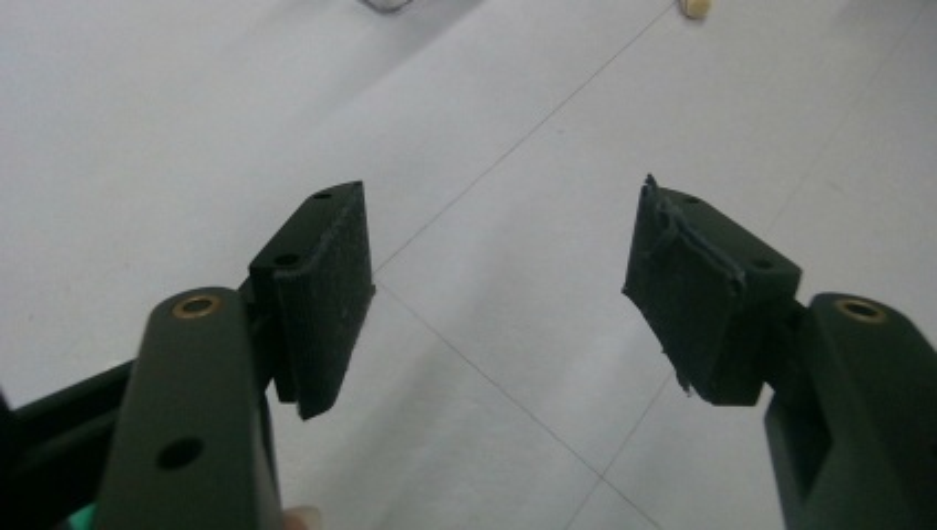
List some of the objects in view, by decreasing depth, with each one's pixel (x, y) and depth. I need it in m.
1. metal object: [851, 418], 0.064 m
2. metal object: [175, 436], 0.062 m

